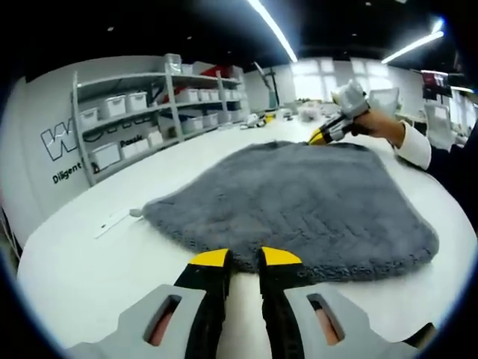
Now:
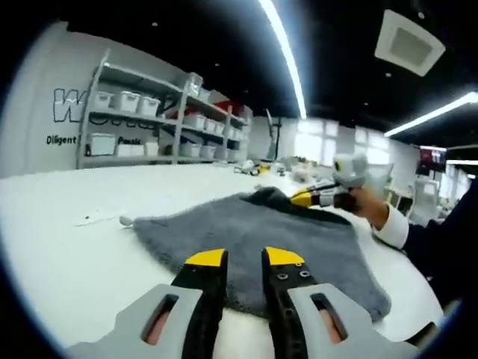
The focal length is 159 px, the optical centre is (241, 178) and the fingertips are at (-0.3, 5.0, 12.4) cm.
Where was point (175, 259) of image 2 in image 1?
[186, 234]
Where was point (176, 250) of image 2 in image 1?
[187, 224]
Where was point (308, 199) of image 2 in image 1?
[321, 138]
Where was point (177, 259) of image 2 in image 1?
[188, 233]
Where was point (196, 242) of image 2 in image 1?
[207, 209]
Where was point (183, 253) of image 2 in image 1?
[194, 226]
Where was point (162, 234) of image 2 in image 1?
[172, 213]
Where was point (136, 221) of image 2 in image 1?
[145, 208]
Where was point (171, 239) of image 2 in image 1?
[181, 215]
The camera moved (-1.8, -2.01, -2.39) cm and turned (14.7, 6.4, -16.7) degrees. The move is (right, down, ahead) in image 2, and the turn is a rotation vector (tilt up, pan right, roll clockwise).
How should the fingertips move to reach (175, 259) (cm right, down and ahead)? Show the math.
Match in image 1: (186, 234)
Lens distortion: too large to triangulate
Depth by eye ≈ 15.1 cm
Right of the camera ≈ -7.5 cm
Down from the camera ≈ 9.0 cm
From the fingertips = (right, down, depth) - fingertips = (-7.5, 9.0, 15.1) - (-0.3, 5.0, 12.4) = (-7.2, 4.0, 2.7) cm
Between the fingers? no
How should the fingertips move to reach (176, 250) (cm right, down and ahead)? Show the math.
Match in image 1: (187, 224)
Lens distortion: too large to triangulate
Depth by eye ≈ 16.7 cm
Right of the camera ≈ -7.9 cm
Down from the camera ≈ 8.6 cm
From the fingertips = (right, down, depth) - fingertips = (-7.9, 8.6, 16.7) - (-0.3, 5.0, 12.4) = (-7.6, 3.6, 4.3) cm
Between the fingers? no
